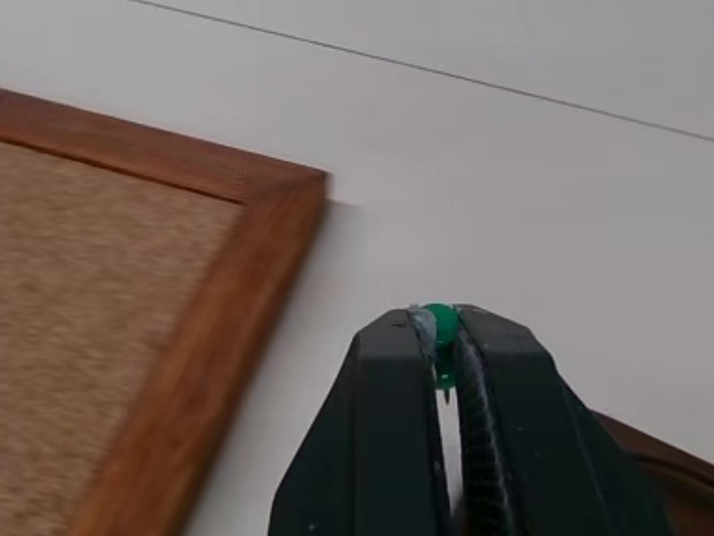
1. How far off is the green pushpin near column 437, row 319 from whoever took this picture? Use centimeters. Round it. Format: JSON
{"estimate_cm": 10}
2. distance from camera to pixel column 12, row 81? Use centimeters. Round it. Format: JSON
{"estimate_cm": 24}
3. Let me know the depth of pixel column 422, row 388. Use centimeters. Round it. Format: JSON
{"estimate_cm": 8}
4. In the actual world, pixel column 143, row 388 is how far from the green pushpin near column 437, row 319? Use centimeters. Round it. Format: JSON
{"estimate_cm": 9}
